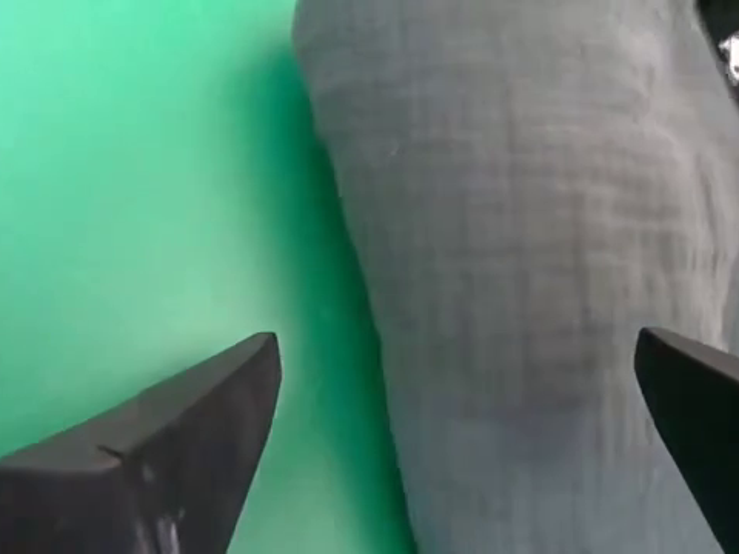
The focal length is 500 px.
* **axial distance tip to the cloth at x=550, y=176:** 0.02 metres
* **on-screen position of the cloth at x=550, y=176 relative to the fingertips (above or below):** above
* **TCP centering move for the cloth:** 0.02 metres right, 0.04 metres up
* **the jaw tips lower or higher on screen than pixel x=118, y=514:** higher
